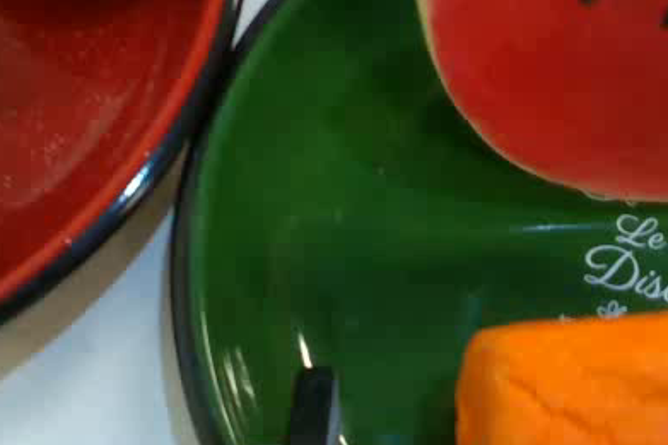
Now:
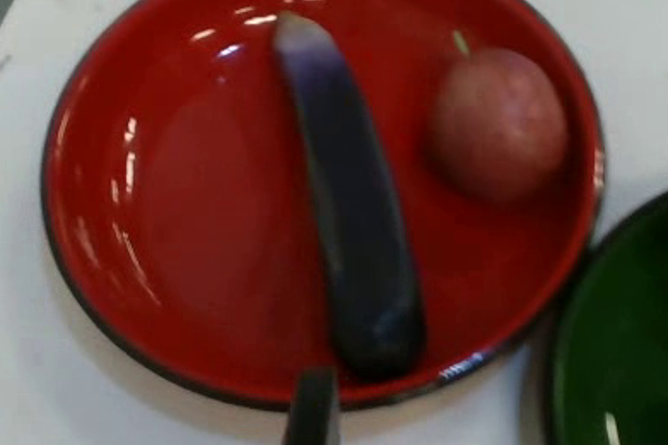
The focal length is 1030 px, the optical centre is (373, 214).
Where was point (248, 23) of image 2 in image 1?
out of view
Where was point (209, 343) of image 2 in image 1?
out of view
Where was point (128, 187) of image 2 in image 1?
out of view
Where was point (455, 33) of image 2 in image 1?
out of view
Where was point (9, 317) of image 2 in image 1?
out of view
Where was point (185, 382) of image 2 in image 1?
out of view
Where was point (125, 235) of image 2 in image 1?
out of view
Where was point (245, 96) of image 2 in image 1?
out of view
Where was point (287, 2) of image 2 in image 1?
out of view
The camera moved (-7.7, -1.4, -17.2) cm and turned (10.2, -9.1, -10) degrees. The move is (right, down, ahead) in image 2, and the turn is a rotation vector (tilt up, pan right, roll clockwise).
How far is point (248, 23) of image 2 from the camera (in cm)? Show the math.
Same point in image 1: out of view, so can't triangulate
Estimated depth ≈ 51.9 cm
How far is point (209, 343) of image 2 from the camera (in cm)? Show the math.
Same point in image 1: out of view, so can't triangulate
Estimated depth ≈ 43.7 cm
